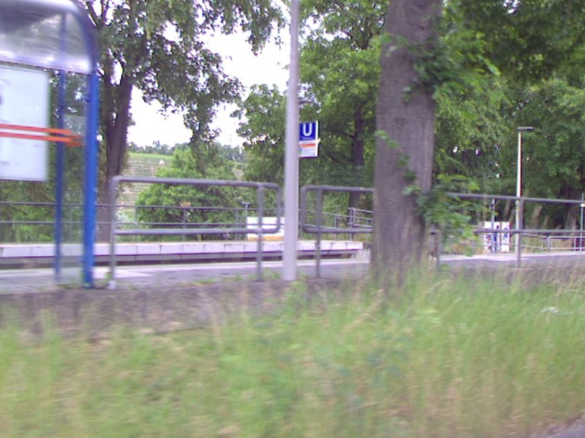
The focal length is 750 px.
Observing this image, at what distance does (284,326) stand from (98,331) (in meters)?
1.45

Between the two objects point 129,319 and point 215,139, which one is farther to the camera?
point 215,139

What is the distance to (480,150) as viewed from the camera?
3530cm

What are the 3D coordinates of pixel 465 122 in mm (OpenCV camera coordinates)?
(6600, -3551, 29091)

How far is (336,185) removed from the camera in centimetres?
771

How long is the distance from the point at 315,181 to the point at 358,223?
81cm

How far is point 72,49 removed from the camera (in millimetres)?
5873

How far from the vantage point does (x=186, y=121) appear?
2250cm

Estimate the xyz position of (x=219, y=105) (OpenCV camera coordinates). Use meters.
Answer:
(-2.49, -3.69, 25.00)

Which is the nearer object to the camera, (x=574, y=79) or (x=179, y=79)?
(x=179, y=79)

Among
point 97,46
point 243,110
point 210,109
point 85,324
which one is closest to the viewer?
point 85,324

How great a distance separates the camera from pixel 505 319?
4956 mm

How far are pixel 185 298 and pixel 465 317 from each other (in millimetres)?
2443

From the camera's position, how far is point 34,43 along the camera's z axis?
5636mm

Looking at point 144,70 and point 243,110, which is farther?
point 243,110

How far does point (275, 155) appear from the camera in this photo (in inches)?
1050

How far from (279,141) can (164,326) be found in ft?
69.4

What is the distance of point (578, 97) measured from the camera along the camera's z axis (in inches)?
1339

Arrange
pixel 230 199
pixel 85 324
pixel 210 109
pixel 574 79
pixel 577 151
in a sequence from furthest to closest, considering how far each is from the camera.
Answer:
pixel 230 199
pixel 574 79
pixel 577 151
pixel 210 109
pixel 85 324

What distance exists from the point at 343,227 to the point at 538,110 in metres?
39.7

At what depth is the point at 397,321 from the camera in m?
5.08

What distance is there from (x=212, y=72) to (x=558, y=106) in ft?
74.1

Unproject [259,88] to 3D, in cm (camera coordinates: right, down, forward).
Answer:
(-117, -433, 2559)
